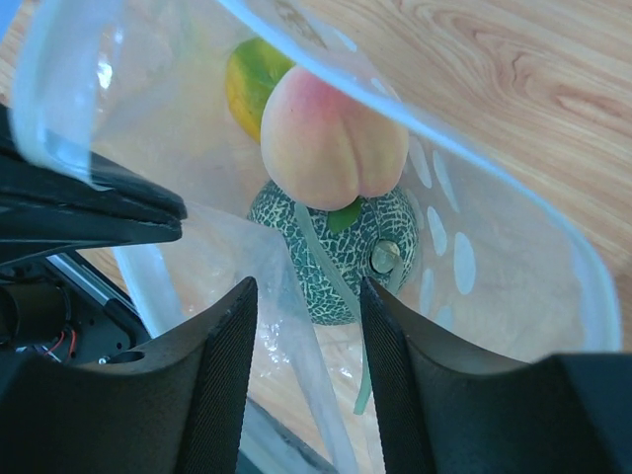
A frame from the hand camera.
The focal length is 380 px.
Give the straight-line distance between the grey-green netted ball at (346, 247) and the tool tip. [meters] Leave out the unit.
0.066

